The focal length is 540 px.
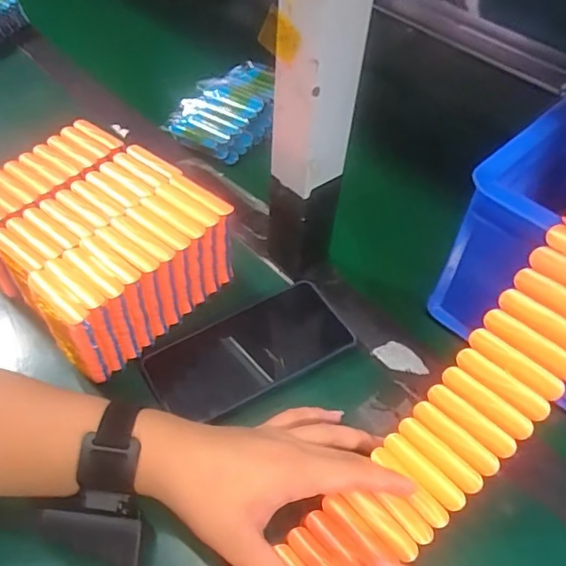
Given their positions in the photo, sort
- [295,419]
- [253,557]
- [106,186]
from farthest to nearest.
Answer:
1. [106,186]
2. [295,419]
3. [253,557]

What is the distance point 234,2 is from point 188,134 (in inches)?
25.78

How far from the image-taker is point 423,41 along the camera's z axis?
0.827 metres

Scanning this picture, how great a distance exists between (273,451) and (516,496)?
0.175 m

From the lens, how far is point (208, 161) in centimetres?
61.8

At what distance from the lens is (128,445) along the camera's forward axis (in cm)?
32.4

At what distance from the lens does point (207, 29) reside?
46.91 inches

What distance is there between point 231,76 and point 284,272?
1.031 ft

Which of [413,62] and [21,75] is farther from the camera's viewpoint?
[413,62]

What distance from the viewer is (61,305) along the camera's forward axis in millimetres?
361

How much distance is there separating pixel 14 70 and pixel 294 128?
1.708 feet

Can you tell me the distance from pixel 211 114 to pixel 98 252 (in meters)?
0.300

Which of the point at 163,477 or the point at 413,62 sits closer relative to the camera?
the point at 163,477

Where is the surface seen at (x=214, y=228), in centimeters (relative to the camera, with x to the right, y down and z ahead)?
(-5.5, -4.2, 42.8)

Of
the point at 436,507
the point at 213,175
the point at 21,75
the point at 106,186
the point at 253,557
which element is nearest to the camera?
the point at 253,557

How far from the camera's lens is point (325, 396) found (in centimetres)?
42.9

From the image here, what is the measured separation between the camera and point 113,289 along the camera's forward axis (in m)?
0.372

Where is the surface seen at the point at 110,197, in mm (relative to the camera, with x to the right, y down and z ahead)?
(-143, -70, 442)

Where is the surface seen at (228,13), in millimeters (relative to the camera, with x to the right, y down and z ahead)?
(-118, -554, 1174)

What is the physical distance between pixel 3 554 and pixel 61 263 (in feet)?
0.682

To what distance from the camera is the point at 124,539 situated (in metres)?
0.324

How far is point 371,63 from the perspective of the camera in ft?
2.831

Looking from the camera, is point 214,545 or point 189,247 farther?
point 189,247
